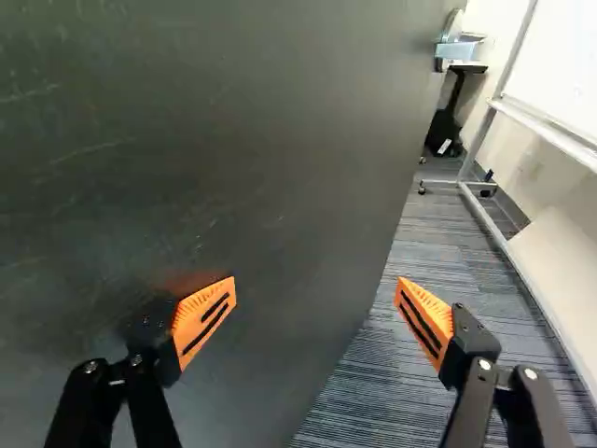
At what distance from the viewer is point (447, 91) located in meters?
2.368

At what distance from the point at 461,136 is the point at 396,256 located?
1819 millimetres

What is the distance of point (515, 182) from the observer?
1.503 meters

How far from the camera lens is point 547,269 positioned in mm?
1024

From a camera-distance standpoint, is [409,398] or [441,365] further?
[409,398]

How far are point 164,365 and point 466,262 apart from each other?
4.993ft

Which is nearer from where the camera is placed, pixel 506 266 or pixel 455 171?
pixel 506 266

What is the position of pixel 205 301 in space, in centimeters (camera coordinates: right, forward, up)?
(-6.8, 15.0, -4.5)

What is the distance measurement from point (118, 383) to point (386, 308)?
1.113 metres

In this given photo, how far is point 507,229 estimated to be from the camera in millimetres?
1436

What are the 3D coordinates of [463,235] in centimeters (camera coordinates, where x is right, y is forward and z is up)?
(102.0, 142.1, -0.5)

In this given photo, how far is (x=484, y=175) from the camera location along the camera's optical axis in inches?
72.72

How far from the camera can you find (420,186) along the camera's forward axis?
5.847 ft

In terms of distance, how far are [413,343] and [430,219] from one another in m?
0.935

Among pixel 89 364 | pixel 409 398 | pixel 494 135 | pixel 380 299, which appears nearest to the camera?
pixel 89 364

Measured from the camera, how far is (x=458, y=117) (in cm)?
233.1

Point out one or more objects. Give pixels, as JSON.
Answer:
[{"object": "ajar door", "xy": [234, 140]}]

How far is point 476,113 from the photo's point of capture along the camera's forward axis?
2022 mm
